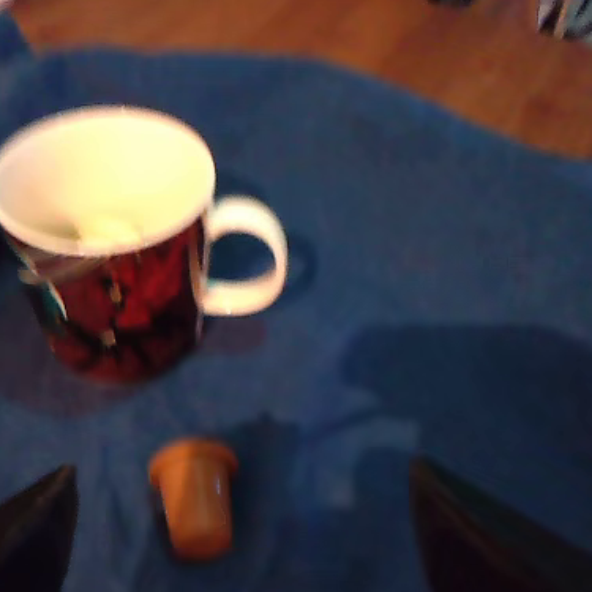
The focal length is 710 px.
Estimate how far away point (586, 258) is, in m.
0.307
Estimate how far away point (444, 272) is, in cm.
31.7
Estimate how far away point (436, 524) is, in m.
0.112
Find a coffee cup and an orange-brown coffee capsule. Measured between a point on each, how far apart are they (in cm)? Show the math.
Coffee cup: pixel (114, 243), depth ~ 23.0 cm
Orange-brown coffee capsule: pixel (196, 496), depth ~ 22.8 cm
Gap across the image ~ 8.6 cm
Depth gap = 23.0 - 22.8 = 0.2 cm
Distance = sqrt(gap across the image**2 + depth gap**2) = sqrt(8.6**2 + 0.2**2) = 8.6 cm
